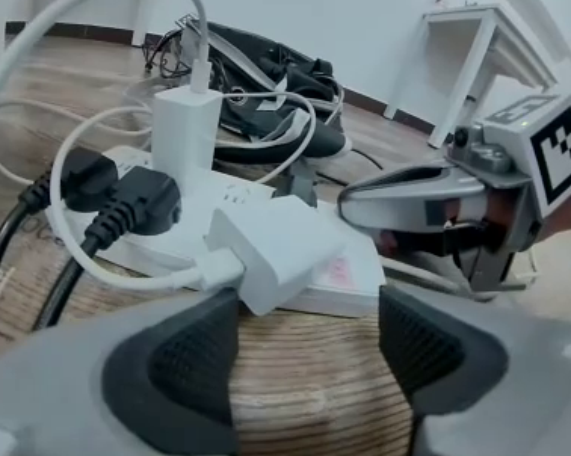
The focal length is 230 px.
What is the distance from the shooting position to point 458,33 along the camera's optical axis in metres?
0.80

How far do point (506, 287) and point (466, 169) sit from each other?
4.92 inches

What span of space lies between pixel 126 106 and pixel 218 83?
0.15 metres

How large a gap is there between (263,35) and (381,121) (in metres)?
0.82

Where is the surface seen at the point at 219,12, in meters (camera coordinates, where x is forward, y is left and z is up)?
(0.878, 0.394, 1.125)

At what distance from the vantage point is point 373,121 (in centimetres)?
94.4

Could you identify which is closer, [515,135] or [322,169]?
[515,135]

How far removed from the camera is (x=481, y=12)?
518mm

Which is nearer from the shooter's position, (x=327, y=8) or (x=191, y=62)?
(x=191, y=62)

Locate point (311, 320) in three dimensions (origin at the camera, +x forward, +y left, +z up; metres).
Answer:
(0.142, -0.016, -0.059)

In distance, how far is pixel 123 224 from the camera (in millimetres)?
92

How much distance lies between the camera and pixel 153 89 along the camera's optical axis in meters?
0.39

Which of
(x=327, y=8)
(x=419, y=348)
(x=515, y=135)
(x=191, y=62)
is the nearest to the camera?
(x=419, y=348)

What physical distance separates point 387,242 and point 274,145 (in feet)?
0.43

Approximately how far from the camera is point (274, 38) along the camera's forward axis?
99.1 centimetres

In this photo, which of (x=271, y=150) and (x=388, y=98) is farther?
(x=388, y=98)

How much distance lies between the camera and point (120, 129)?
0.813ft

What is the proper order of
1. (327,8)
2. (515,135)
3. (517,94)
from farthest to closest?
(517,94), (327,8), (515,135)

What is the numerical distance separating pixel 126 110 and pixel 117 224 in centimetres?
29.3

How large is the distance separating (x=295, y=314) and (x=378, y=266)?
6.4cm

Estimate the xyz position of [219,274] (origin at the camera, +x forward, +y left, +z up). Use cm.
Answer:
(10.9, 3.1, -2.2)

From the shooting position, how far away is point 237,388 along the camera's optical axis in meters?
0.10

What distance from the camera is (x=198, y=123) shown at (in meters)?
0.12
